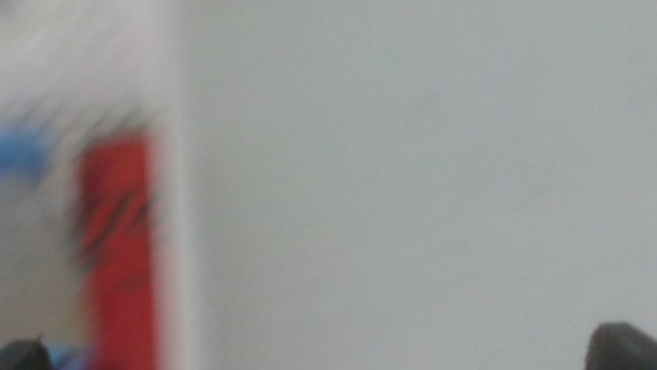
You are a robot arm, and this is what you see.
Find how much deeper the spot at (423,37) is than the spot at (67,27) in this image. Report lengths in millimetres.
117
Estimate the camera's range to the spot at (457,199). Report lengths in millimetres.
432
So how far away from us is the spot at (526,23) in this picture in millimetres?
460
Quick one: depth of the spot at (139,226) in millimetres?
404
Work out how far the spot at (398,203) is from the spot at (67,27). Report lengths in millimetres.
182
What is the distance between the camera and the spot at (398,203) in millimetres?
434
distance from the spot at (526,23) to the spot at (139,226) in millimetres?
227
